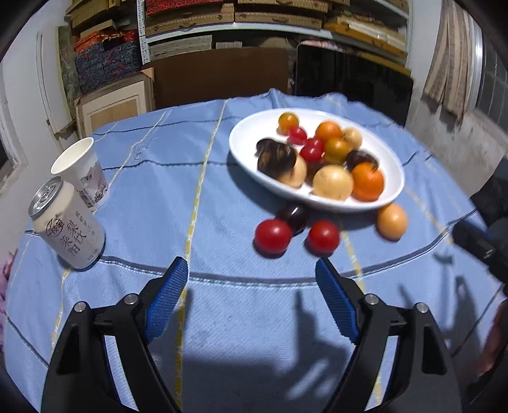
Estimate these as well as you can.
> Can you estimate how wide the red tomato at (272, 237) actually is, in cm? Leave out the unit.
3.1
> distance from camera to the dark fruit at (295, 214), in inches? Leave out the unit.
7.1
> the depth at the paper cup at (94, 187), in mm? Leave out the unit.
192
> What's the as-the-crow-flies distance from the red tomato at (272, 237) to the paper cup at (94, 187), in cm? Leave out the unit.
22.9
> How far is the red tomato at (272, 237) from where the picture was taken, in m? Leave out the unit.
0.160
